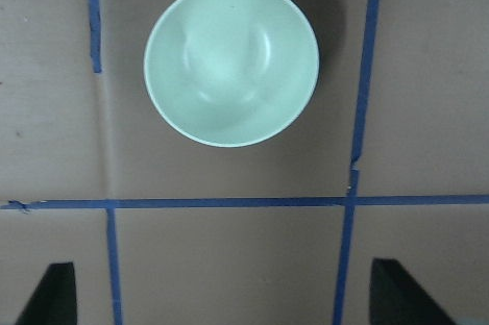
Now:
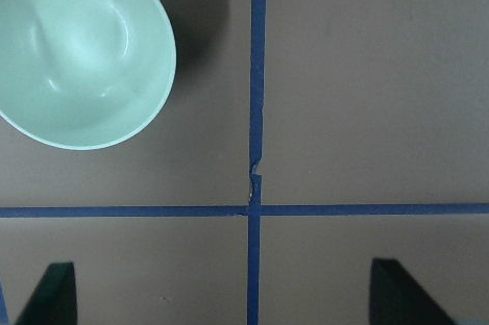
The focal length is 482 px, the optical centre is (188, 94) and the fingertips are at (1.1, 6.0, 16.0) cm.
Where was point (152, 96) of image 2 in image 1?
[288, 103]
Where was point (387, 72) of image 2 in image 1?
[473, 83]
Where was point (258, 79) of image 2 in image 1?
[364, 88]
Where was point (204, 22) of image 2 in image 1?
[325, 41]
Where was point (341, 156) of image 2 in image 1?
[429, 154]
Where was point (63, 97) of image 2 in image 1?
[204, 103]
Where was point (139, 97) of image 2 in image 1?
[273, 104]
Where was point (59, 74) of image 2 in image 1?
[201, 83]
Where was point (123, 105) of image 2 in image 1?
[259, 111]
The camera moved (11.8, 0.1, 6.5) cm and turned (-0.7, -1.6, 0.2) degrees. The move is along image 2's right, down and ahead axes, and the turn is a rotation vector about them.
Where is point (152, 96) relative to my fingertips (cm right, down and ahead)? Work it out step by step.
Match in image 1: (288, 103)
Lens distortion: small
With the camera's turn undone = (288, 103) rotated by (0.7, 1.6, -0.2) degrees = (302, 97)
Parallax in x = 302 − 152 = 150 px
Pixels from centre = 302 − 188 = 114 px
Depth = (focal length × move right − pixels from centre × move ahead) ÷ parallax = (482 × 11.8 − 114 × 6.5) ÷ 150 = (5687.6 − 741) ÷ 150 = 4946.6 ÷ 150 = 33.0 cm
Right of the camera = (x − centre x) × depth ÷ focal length = (152 − 188) × 33.0 ÷ 482 = -2.5 cm
Down from the camera = (y − centre y) × depth ÷ focal length = (96 − 94) × 33.0 ÷ 482 = 0.1 cm
From the fingertips = (right, down, depth) − fingertips = (-2.5, 0.1, 33.0) − (1.1, 6.0, 16.0) = (-3.6, -5.9, 17.0) cm
Between the fingers? no
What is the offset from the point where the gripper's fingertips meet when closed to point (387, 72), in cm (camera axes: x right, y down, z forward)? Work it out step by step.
Match in image 1: (473, 83)
Lens distortion: small
With the camera's turn undone = (473, 83) rotated by (0.7, 1.6, -0.2) degrees = (492, 76)
Parallax in x = 492 − 387 = 105 px
Pixels from centre = 492 − 188 = 304 px
Depth = (focal length × move right − pixels from centre × move ahead) ÷ parallax = (482 × 11.8 − 304 × 6.5) ÷ 105 = (5687.6 − 1976) ÷ 105 = 3711.6 ÷ 105 = 35.3 cm
Right of the camera = (x − centre x) × depth ÷ focal length = (387 − 188) × 35.3 ÷ 482 = 14.6 cm
Down from the camera = (y − centre y) × depth ÷ focal length = (72 − 94) × 35.3 ÷ 482 = -1.6 cm
From the fingertips = (right, down, depth) − fingertips = (14.6, -1.6, 35.3) − (1.1, 6.0, 16.0) = (13.5, -7.6, 19.3) cm
Between the fingers? no
